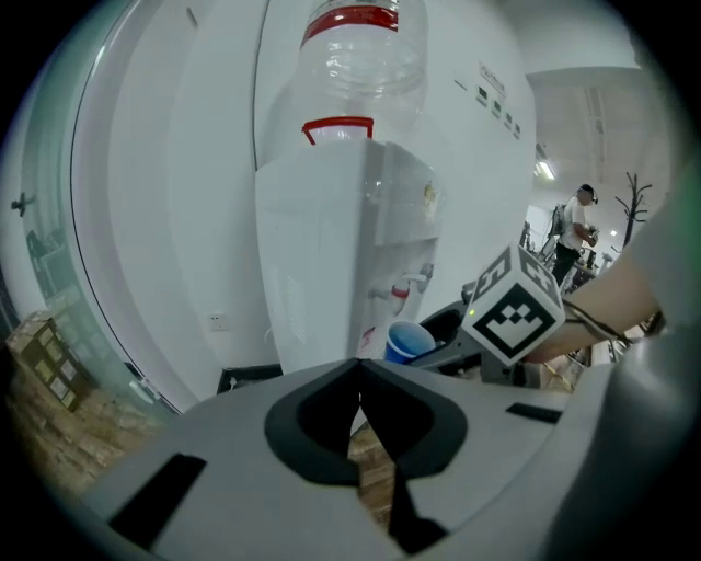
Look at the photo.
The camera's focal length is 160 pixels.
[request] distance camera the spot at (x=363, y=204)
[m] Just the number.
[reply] 0.128
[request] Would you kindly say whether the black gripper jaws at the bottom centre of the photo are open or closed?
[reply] Their tips appear closed.
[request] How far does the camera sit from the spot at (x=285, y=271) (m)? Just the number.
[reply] 0.256
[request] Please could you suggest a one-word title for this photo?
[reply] Dispenser
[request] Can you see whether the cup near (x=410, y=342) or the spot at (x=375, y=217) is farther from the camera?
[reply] cup near (x=410, y=342)
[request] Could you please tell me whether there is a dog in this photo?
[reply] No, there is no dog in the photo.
